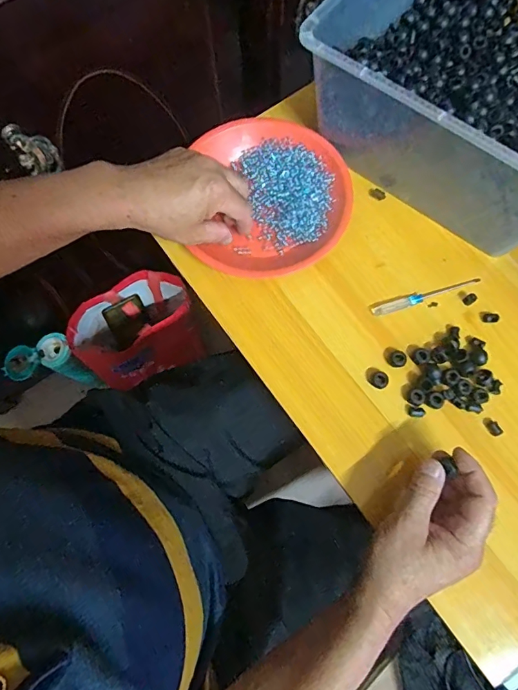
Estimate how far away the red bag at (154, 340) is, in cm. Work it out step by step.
Opposite edges: (72, 353), (191, 302)
Physical size: about 24.4 cm
Size in the image = sqrt((191 - 72)^2 + (353 - 302)^2) = 129 px
Focal length: about 440 px
Distance from the camera = focal length * physical size / size in the image = 440 * 24.4 / 129 = 83.2 cm
